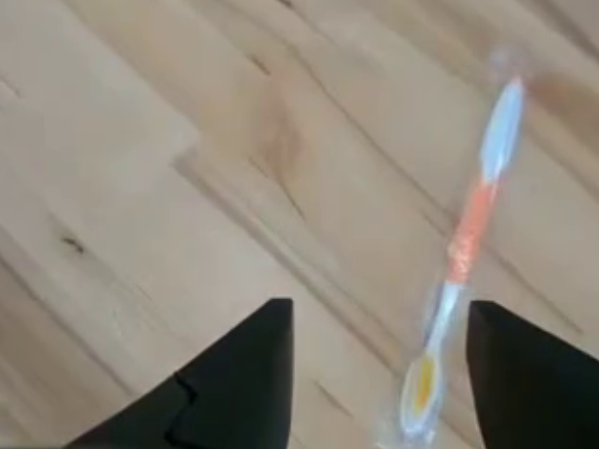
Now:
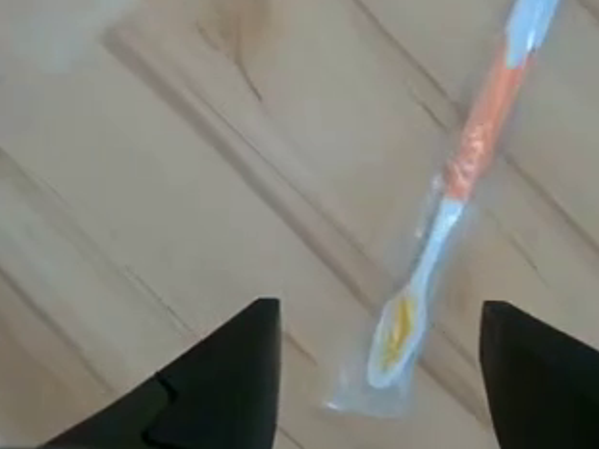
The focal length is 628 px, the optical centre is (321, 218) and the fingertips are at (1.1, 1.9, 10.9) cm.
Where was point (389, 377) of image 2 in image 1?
[416, 427]
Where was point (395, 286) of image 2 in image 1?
[414, 354]
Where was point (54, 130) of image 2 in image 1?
[135, 235]
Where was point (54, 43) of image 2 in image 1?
[134, 169]
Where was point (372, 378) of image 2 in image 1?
[403, 429]
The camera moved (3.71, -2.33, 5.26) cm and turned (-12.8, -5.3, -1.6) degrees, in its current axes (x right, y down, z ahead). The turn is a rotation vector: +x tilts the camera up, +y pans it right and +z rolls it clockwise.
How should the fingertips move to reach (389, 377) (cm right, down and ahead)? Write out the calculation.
In image 1: (416, 427)
Lens distortion: small
With the camera's turn undone = (416, 427) rotated by (12.8, 5.3, 1.6) degrees = (467, 285)
Shift in y = 285 - 377 = -92 px
Pixels from centre = 285 - 218 = 67 px
Depth = (focal length × move down - pixels from centre × move ahead) / shift = (628 × (-2.33) - 67 × 5.26) / (-92) = (-1463.24 - 352.42) / (-92) = -1815.66 / (-92) = 19.7 cm
Right of the camera = (x - centre x) × depth / focal length = (389 - 321) × 19.7 / 628 = 2.1 cm
Down from the camera = (y - centre y) × depth / focal length = (377 - 218) × 19.7 / 628 = 5.0 cm
From the fingertips = (right, down, depth) - fingertips = (2.1, 5.0, 19.7) - (1.1, 1.9, 10.9) = (1.0, 3.1, 8.8) cm
Between the fingers? no
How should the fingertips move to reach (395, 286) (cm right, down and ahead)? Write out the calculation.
In image 1: (414, 354)
Lens distortion: small
With the camera's turn undone = (414, 354) rotated by (12.8, 5.3, 1.6) degrees = (470, 216)
Shift in x = 470 - 395 = 75 px
Pixels from centre = 470 - 321 = 149 px
Depth = (focal length × move right - pixels from centre × move ahead) / shift = (628 × 3.71 - 149 × 5.26) / 75 = (2329.88 - 783.74) / 75 = 1546.14 / 75 = 20.6 cm
Right of the camera = (x - centre x) × depth / focal length = (395 - 321) × 20.6 / 628 = 2.4 cm
Down from the camera = (y - centre y) × depth / focal length = (286 - 218) × 20.6 / 628 = 2.2 cm
From the fingertips = (right, down, depth) - fingertips = (2.4, 2.2, 20.6) - (1.1, 1.9, 10.9) = (1.3, 0.3, 9.7) cm
Between the fingers? no
